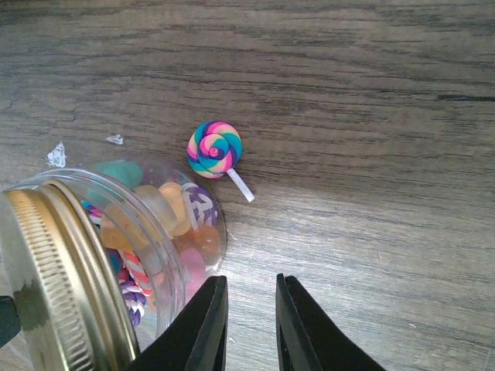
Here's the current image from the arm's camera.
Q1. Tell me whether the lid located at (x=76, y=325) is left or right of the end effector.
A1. Left, I think.

